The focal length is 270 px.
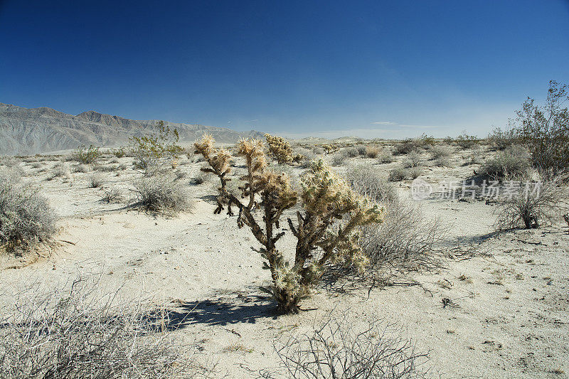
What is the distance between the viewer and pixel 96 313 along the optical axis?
2.10 metres

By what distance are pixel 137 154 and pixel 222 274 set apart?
1321 centimetres

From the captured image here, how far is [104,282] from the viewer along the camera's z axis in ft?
14.7

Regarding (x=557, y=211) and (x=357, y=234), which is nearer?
(x=357, y=234)

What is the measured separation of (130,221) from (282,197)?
6.60m

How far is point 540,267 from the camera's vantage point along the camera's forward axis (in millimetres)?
3918

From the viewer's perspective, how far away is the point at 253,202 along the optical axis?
310 cm

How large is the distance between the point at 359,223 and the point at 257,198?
7.53m

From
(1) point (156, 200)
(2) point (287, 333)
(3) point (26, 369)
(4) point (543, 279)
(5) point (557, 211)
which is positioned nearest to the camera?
(3) point (26, 369)

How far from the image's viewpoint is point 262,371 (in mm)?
2232

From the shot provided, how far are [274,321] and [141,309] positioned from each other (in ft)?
4.91

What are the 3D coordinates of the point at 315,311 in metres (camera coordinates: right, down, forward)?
(0.37, 1.48, 3.21)

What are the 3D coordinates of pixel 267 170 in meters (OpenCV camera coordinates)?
(-0.21, -0.23, 3.18)

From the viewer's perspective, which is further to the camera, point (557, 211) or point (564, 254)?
point (557, 211)

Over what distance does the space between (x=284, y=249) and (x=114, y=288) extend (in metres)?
3.15

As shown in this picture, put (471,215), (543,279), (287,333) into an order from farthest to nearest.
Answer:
1. (471,215)
2. (543,279)
3. (287,333)

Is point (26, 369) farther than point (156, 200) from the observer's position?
No

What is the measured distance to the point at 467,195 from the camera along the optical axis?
9250 mm

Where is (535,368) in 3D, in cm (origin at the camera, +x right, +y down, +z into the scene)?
(205, 146, 217)

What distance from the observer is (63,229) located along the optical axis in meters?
6.09

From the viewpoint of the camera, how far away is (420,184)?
1148 centimetres

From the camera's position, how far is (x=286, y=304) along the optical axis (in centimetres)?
316

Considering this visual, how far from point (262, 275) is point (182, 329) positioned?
2082 millimetres
